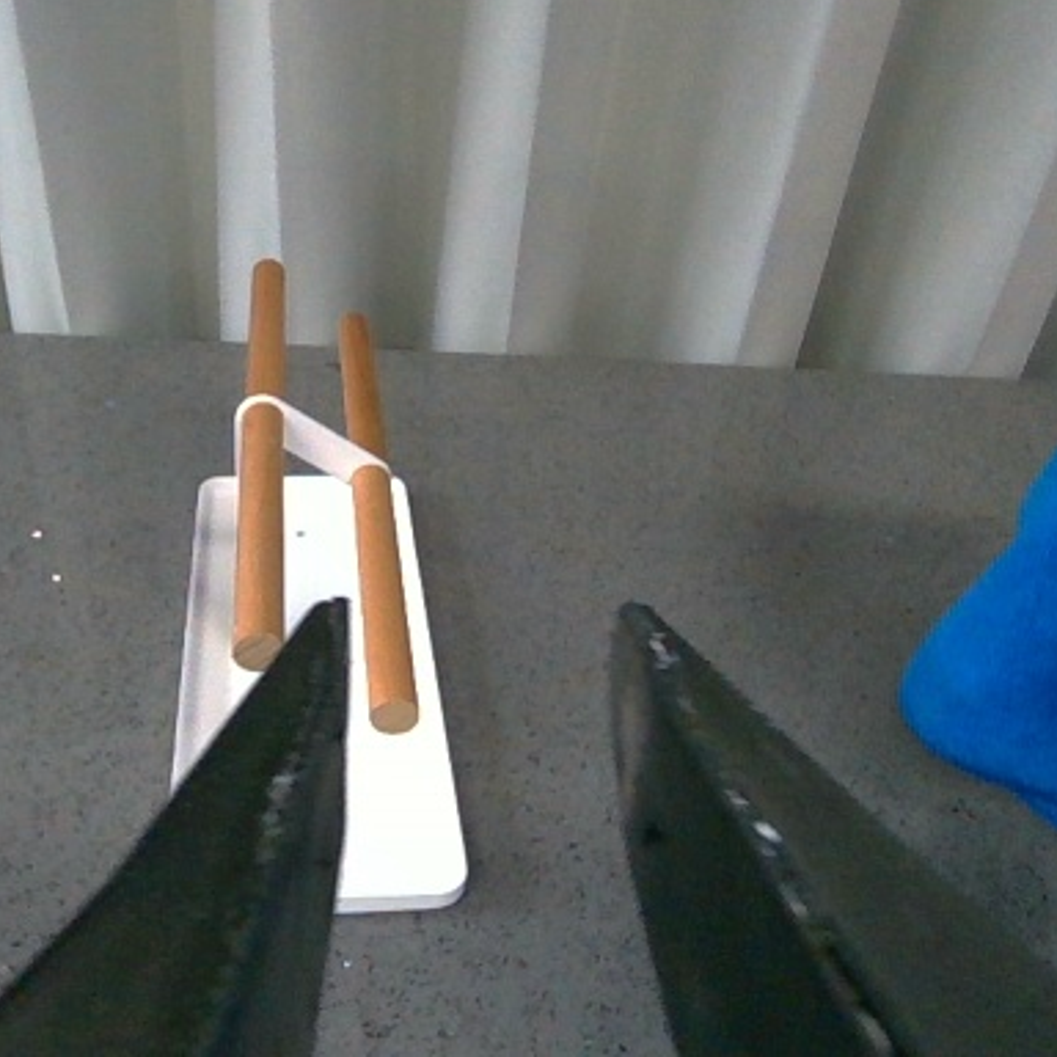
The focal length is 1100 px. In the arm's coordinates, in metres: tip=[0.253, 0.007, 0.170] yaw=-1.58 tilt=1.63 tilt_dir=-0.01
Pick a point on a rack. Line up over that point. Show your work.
Rack: at (262, 535)
Going straight down, the gripper lands: below the picture
Error right in the picture ≈ -0.037 m
Error up in the picture ≈ 0.204 m
Picture right, in the arm's axes = (cos(yaw), sin(yaw)) = (cos(-1.58), sin(-1.58)) = (-0.009, -1.000)
Picture up, in the arm's axes = (-sin(yaw), cos(yaw)) = (1.000, -0.009)
Move = error right · picture right + error up · picture up = -0.037 · (-0.009, -1.000) + 0.204 · (1.000, -0.009) = (0.204, 0.035) m
New position = tip + move = (0.253, 0.007) + (0.204, 0.035) = (0.457, 0.042) m
Length of the move = √(0.204² + 0.035²) = 0.207 m
Lined up to begin with (within 0.02 m)? 0.207 ≥ 0.02, so no
